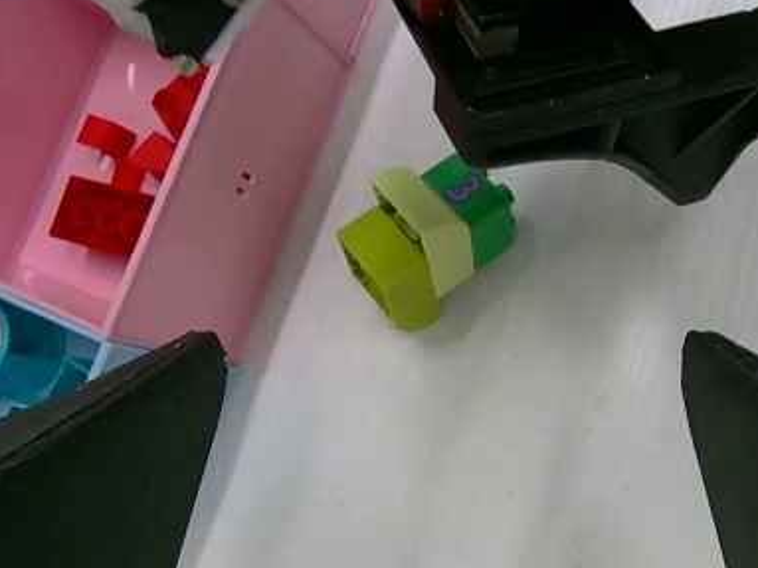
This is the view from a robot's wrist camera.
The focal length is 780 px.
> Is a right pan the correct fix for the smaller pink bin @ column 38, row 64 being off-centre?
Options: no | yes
no
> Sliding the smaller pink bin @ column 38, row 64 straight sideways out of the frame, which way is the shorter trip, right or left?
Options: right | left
left
